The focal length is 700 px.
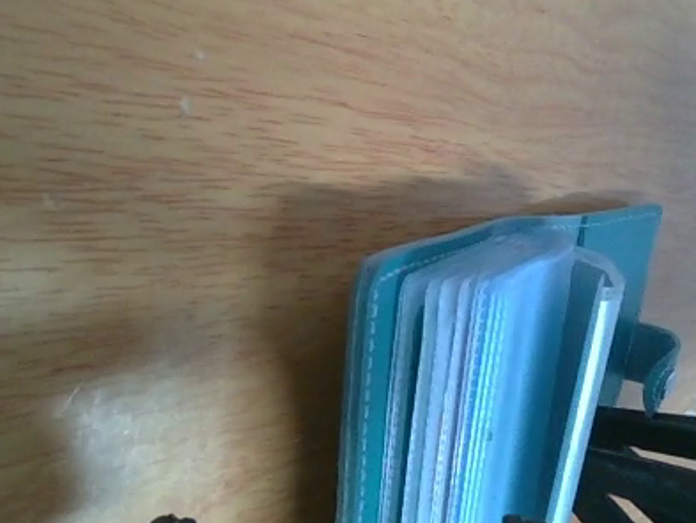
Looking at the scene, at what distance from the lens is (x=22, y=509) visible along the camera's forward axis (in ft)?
0.30

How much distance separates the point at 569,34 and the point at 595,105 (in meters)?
0.03

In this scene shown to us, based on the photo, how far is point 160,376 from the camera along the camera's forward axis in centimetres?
10.5

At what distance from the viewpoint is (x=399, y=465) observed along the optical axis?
0.398ft

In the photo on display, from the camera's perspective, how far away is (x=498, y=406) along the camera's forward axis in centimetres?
12.2

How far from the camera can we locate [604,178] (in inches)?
8.06

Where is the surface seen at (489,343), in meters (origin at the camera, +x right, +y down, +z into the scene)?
(0.024, 0.014, 0.116)

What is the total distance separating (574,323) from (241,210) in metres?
0.07

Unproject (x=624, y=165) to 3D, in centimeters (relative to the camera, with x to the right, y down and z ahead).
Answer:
(8.4, -2.9, 21.3)

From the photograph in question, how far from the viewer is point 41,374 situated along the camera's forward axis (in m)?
0.09

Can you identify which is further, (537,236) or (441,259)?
(537,236)

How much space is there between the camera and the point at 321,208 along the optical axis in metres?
0.12

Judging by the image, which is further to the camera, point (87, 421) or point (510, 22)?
point (510, 22)

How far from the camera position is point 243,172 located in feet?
0.36

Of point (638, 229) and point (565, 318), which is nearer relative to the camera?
point (565, 318)

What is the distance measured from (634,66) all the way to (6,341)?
185mm

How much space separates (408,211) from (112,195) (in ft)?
0.21

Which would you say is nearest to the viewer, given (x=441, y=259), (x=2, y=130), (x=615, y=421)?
(x=2, y=130)

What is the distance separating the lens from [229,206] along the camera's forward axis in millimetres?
109

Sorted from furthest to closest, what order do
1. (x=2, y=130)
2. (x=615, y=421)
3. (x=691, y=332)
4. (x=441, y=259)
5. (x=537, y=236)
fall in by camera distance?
(x=691, y=332) → (x=615, y=421) → (x=537, y=236) → (x=441, y=259) → (x=2, y=130)

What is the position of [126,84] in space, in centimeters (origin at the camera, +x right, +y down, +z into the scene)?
(-2.9, -2.3, 9.3)

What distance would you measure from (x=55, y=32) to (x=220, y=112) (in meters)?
0.03
